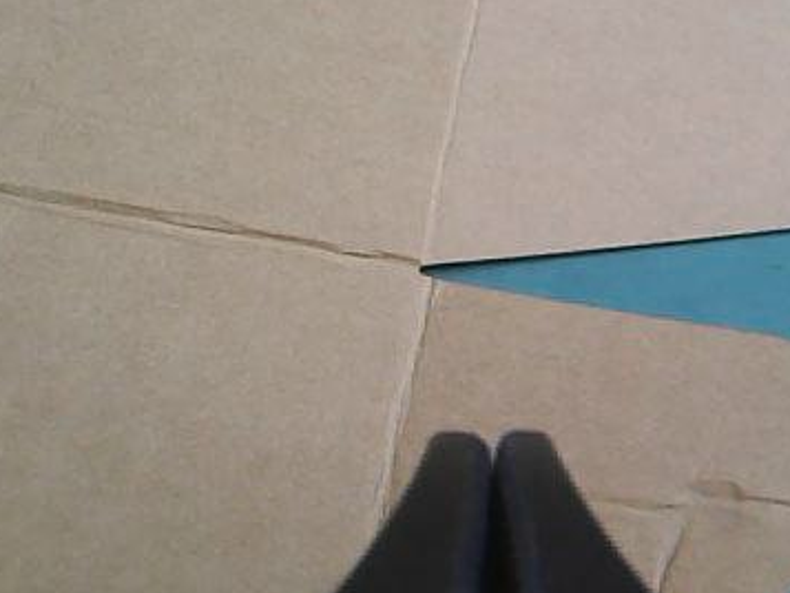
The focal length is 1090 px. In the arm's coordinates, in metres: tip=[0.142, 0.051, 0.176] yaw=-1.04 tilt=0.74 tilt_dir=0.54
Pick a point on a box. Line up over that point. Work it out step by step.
Box: at (107, 78)
Going straight down, the gripper lands at: (483, 573)
Offset right in the image ≈ -0.089 m
Offset up in the image ≈ 0.108 m
Image right, in the arm's axes = (cos(yaw), sin(yaw)) = (cos(-1.04), sin(-1.04)) = (0.506, -0.862)
Image up, in the arm's axes = (-sin(yaw), cos(yaw)) = (0.862, 0.506)
Move = offset right * image right + offset up * image up = -0.089 * (0.506, -0.862) + 0.108 * (0.862, 0.506) = (0.048, 0.131) m
Target = tip + move = (0.142, 0.051) + (0.048, 0.131) = (0.190, 0.182) m
Distance to move = sqrt(0.048^2 + 0.131^2) = 0.140 m
Lined up before moving (within 0.02 m)? 0.140 >= 0.02, so no
